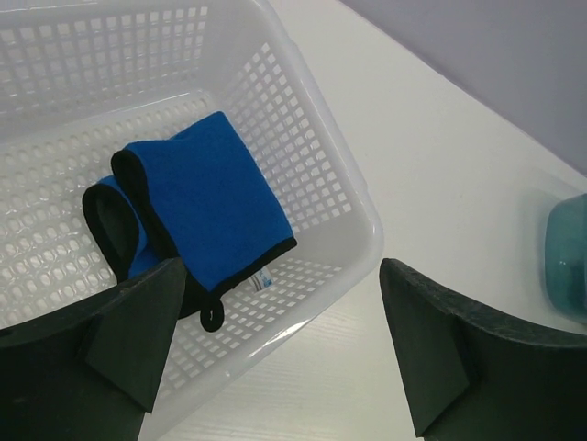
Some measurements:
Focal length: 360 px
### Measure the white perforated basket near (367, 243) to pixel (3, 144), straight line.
around 300 mm

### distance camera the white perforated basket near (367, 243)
around 301 mm

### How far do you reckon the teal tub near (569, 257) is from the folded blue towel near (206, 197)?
around 586 mm

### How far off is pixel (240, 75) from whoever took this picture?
around 335 mm

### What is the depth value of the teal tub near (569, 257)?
around 574 mm

